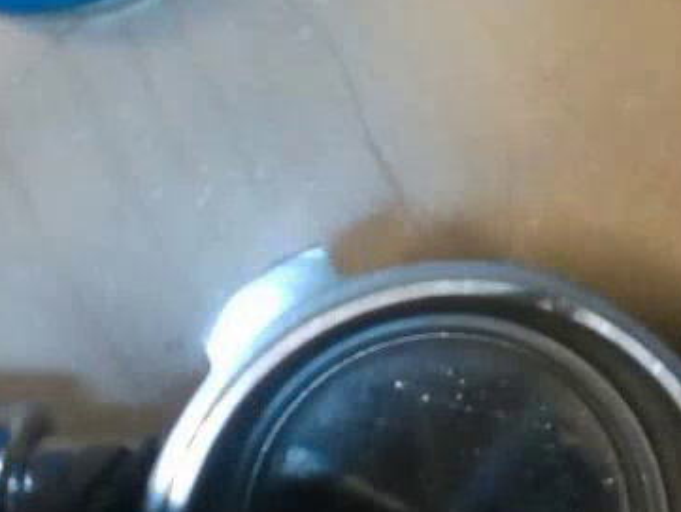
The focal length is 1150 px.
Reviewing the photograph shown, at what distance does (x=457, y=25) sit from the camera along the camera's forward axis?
147 mm

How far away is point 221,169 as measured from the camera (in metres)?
0.15

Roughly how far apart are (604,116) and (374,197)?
3.2 centimetres

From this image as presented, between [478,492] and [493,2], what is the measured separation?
0.206 feet

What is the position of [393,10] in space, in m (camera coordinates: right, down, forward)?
(0.007, -0.032, 0.148)

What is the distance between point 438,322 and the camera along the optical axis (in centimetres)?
11.9

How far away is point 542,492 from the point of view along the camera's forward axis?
0.12 meters

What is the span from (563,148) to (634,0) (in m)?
0.02

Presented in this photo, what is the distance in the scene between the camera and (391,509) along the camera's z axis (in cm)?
12.1

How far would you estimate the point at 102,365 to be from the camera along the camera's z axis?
0.15m

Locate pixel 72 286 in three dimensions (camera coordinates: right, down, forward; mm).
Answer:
(-34, 4, 153)

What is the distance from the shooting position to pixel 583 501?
121mm

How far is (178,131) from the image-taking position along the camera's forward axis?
0.15 meters

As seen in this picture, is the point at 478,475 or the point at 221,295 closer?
the point at 478,475

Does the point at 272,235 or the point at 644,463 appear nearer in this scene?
the point at 644,463

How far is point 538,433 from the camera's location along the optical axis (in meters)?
0.12

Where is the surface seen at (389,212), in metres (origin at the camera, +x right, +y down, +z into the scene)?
(0.006, -0.006, 0.149)
